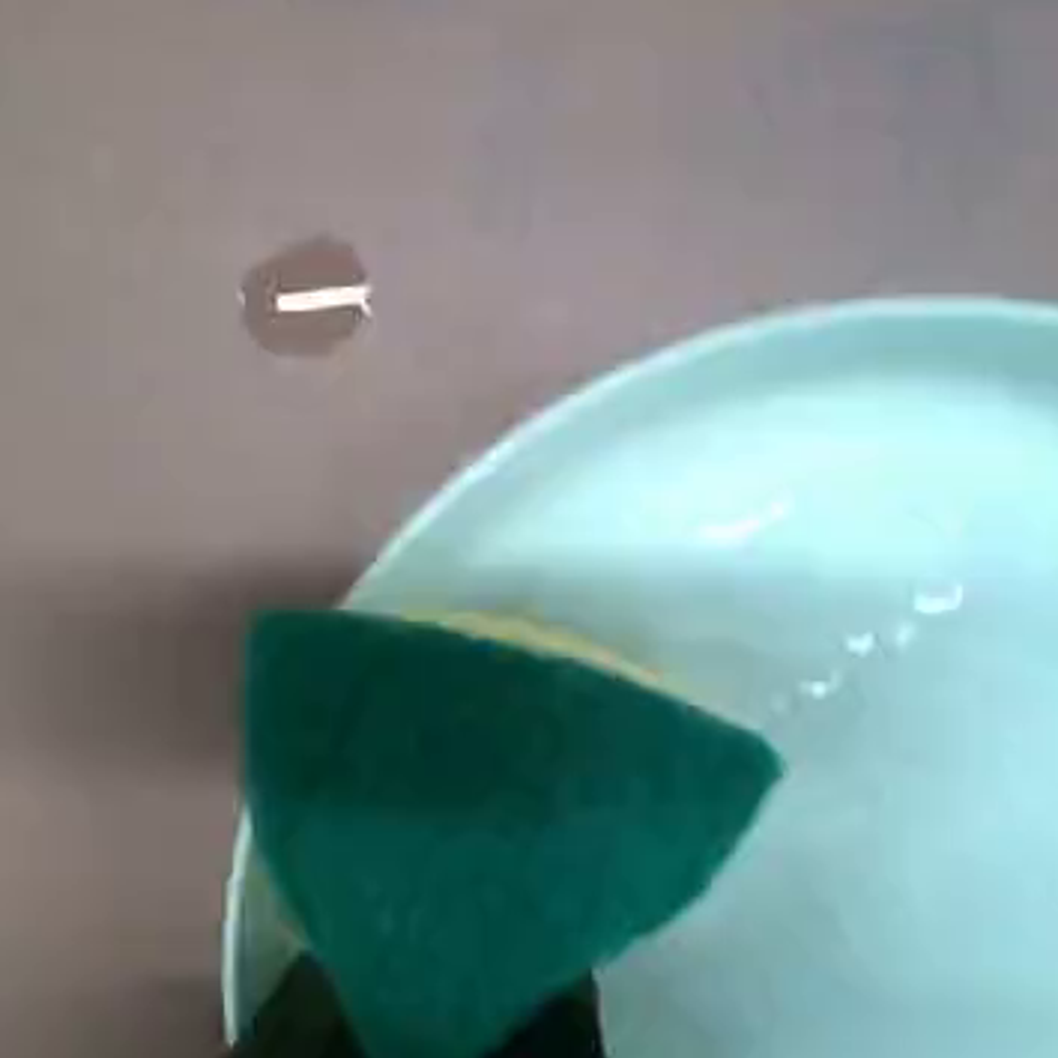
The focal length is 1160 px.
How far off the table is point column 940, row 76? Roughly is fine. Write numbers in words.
Zero centimetres
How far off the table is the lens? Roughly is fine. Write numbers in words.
Seventeen centimetres
